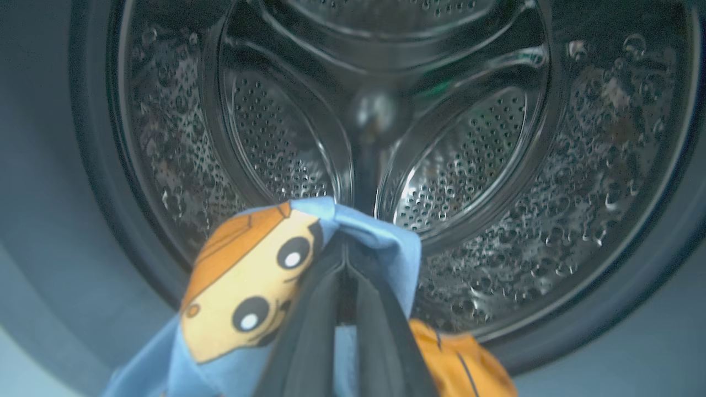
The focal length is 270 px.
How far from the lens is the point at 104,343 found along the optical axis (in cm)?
13.2

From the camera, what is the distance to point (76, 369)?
4.73 inches

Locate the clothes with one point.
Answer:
(249, 282)

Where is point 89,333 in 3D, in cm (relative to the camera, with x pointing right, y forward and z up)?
(-12.9, 12.8, -7.0)

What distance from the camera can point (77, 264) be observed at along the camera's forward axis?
0.440ft

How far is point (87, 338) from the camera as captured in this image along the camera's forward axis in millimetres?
127

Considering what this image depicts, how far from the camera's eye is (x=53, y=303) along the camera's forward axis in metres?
0.120

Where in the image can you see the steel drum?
(468, 166)

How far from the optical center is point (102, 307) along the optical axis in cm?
13.8

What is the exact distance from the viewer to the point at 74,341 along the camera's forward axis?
123mm

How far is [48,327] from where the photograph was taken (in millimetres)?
116
